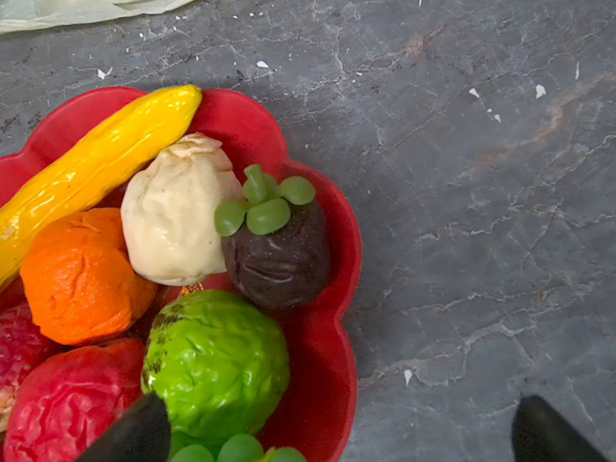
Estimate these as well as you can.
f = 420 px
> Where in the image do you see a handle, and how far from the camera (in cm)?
no handle in this image
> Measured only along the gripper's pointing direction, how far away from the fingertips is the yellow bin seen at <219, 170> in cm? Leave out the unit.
no yellow bin in view
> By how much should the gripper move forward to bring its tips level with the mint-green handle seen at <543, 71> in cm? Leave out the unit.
not in the image
> Locate a red dish and estimate the distance from the camera (cm).
<321, 383>, 21.1 centimetres
